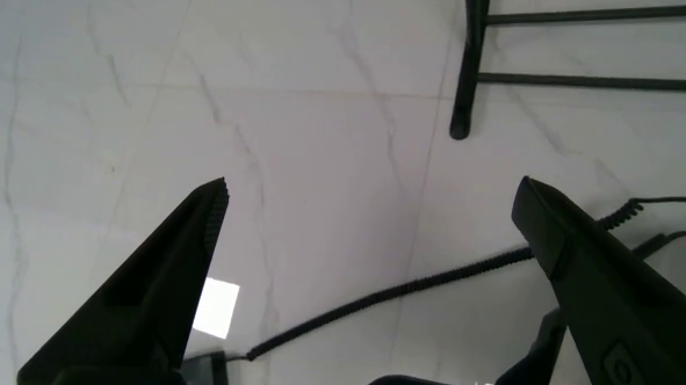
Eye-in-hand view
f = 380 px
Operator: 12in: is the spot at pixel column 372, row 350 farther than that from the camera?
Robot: yes
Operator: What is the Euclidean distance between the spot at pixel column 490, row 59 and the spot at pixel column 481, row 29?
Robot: 68mm
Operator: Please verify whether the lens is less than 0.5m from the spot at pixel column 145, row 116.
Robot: no
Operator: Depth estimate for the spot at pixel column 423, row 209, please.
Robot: 761mm
